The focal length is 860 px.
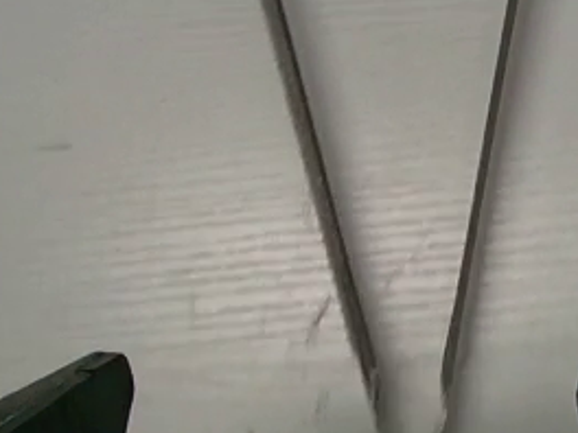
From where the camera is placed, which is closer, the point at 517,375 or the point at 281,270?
the point at 517,375

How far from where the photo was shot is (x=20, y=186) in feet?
0.893

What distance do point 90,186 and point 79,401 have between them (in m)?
0.142

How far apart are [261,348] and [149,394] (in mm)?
36

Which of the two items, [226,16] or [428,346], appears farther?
[226,16]

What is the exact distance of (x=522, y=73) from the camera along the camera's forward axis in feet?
0.791

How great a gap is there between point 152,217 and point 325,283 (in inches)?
2.20

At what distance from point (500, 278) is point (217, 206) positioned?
8.5 centimetres

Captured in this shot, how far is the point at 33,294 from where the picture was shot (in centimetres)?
26.6

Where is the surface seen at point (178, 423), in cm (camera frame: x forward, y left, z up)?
(24.9, 3.2, -6.0)

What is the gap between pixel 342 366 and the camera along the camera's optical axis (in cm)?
24.0

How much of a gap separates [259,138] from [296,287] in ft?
0.149

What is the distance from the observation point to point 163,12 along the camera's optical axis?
270 mm

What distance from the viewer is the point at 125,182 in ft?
0.867

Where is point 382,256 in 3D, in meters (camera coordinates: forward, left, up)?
(0.242, -0.027, -0.012)

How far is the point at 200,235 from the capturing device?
25.6 centimetres

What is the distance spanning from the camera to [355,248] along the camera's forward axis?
0.803ft

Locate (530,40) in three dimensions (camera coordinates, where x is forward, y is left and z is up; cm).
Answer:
(24.2, -6.9, 5.0)

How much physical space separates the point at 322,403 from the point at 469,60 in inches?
4.19

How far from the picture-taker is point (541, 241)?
0.763 feet
